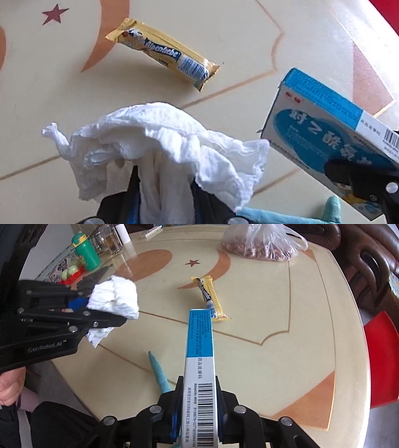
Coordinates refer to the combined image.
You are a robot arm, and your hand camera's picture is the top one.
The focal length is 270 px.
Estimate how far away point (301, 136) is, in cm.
14.9
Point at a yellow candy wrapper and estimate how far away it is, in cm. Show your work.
Pixel: (167, 53)
Edges: (157, 62), (170, 37)
Size in pixels = √((170 − 157)² + (62 − 37)²) = 28 px
True size ≈ 2.6 cm
Distance = focal length × true size / size in pixels = 270 × 2.6 / 28 = 25.1 cm
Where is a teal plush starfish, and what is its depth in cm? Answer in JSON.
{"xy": [320, 221], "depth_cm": 18.8}
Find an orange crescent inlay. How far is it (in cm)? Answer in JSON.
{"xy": [110, 12], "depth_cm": 30.9}
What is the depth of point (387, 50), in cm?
27.9
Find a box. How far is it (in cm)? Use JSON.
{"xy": [338, 134], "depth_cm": 12.8}
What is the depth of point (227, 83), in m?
0.26
